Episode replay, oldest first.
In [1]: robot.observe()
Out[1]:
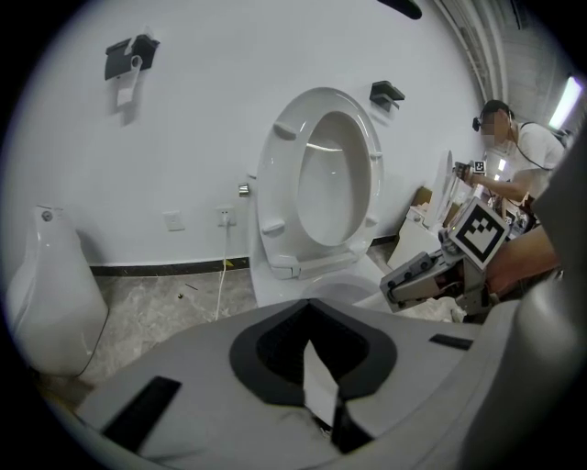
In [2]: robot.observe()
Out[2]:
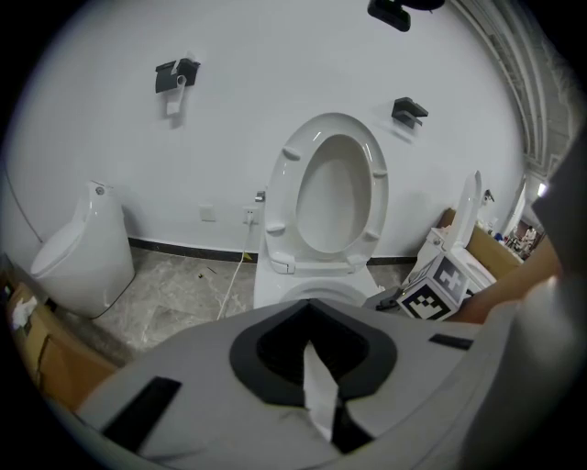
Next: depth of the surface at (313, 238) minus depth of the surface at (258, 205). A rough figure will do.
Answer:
-28 centimeters
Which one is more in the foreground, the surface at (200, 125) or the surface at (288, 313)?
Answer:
the surface at (288, 313)
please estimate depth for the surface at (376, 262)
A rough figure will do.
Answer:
105 centimeters
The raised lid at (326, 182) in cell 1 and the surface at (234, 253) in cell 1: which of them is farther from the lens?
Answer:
the surface at (234, 253) in cell 1
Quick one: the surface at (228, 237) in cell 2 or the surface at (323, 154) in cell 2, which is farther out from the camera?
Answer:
the surface at (228, 237) in cell 2
